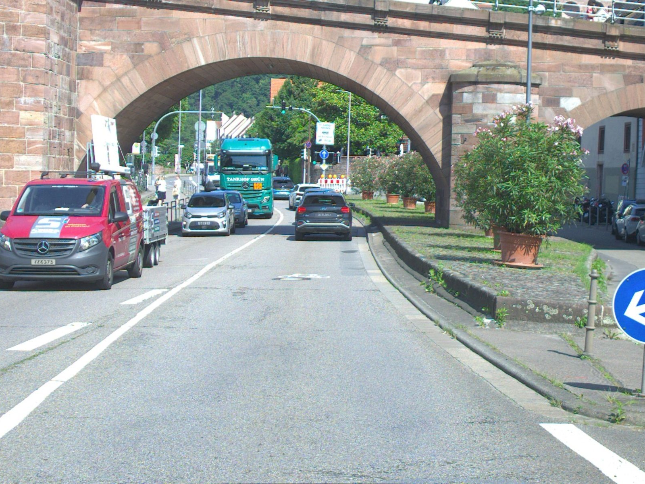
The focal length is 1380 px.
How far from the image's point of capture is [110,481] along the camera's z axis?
7.78 metres

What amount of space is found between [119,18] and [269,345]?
29955 millimetres

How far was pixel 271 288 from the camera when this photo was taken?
2273 centimetres

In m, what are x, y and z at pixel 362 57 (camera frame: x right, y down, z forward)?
(1.23, -5.68, 42.83)

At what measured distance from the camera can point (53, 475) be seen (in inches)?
309

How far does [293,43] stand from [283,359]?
99.0 feet

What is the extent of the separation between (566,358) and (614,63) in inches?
1192

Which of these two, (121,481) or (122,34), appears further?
(122,34)

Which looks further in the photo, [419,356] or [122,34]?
[122,34]

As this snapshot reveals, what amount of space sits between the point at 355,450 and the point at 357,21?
35.0 metres

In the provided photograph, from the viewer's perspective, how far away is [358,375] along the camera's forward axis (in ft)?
41.1

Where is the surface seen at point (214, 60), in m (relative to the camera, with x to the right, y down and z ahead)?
(-3.36, -5.63, 43.04)

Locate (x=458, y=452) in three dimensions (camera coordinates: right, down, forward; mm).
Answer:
(858, 1322, 8770)

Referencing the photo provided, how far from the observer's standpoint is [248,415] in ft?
33.1

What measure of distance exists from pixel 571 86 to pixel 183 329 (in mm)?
28499

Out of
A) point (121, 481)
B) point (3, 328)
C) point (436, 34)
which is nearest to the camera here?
point (121, 481)

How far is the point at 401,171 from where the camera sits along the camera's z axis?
248 ft

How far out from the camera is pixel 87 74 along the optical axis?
4272cm

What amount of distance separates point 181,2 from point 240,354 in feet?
99.3

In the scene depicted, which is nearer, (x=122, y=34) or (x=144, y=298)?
(x=144, y=298)

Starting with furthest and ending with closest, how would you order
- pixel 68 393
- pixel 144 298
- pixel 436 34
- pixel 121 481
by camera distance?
pixel 436 34
pixel 144 298
pixel 68 393
pixel 121 481

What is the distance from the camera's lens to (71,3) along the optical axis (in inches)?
1590

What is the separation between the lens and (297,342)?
1499 cm
